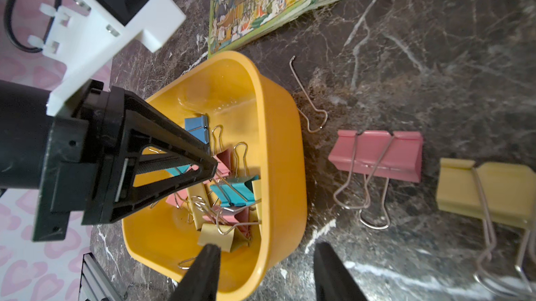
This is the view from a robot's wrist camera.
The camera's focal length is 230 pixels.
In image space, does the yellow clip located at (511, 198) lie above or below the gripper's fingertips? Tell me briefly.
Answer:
In the picture, the yellow clip located at (511, 198) is above the gripper's fingertips.
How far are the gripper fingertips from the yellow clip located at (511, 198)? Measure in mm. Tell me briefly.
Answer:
The yellow clip located at (511, 198) is 113mm away.
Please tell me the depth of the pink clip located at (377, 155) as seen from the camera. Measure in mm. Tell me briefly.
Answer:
The depth is 139mm.
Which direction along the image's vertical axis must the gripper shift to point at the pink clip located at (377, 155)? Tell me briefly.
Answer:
Head up to aim at the pink clip located at (377, 155).
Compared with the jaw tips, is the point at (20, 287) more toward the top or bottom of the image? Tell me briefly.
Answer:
The point at (20, 287) is closer to the bottom edge than the jaw tips.
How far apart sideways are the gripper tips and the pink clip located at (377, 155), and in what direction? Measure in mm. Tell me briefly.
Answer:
Roughly 69mm right.
